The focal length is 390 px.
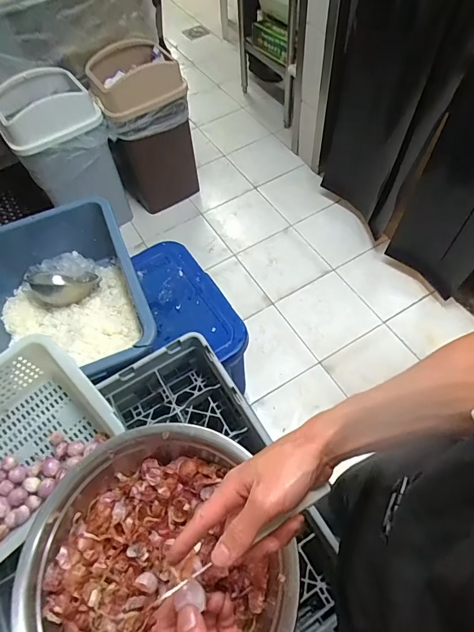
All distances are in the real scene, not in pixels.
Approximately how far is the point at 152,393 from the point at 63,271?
18.97 inches

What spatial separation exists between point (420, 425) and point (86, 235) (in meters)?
1.003

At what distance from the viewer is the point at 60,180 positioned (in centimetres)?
155.0

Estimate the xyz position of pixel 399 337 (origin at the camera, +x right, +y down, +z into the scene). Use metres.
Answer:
(0.607, 0.082, 1.468)

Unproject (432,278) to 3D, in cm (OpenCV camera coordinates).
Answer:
(74.9, -14.4, 151.0)

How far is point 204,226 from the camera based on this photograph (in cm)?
184.7

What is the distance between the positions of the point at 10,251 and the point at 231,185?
128.7cm

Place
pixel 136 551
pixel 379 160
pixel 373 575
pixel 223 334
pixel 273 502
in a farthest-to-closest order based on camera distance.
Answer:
1. pixel 379 160
2. pixel 223 334
3. pixel 136 551
4. pixel 373 575
5. pixel 273 502

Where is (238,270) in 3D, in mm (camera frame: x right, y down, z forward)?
(6, -194, 1689)

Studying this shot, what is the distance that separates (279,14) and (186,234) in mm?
1215

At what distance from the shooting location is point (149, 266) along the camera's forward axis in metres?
1.144

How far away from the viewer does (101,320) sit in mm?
955

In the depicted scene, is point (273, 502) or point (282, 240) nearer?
point (273, 502)

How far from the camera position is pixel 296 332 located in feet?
4.925

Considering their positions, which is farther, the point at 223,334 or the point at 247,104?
the point at 247,104

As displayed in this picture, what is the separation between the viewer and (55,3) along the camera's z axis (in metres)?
1.292

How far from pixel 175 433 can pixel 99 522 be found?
6.46 inches

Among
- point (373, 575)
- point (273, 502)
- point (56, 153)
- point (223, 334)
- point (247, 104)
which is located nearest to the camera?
point (273, 502)

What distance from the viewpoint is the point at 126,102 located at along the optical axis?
1.458 m

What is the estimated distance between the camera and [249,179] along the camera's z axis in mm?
2033

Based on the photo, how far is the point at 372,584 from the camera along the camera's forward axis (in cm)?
33.9

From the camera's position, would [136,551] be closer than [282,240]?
Yes

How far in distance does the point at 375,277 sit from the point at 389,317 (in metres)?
0.196
